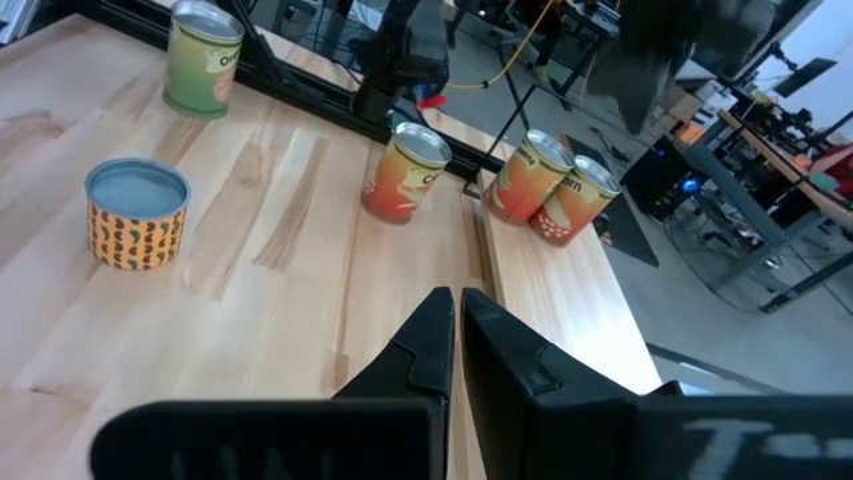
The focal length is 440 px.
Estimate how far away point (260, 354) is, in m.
0.329
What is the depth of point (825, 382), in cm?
263.6
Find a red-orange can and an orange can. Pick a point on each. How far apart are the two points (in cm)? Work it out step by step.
Red-orange can: pixel (407, 171), depth ≈ 45.8 cm
Orange can: pixel (540, 162), depth ≈ 48.7 cm
Gap across the image ≈ 14.8 cm
Depth gap = 48.7 − 45.8 = 2.9 cm
Distance = √(gap across the image² + depth gap²) = √(14.8² + 2.9²) = 15.1 cm
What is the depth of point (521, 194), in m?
0.514
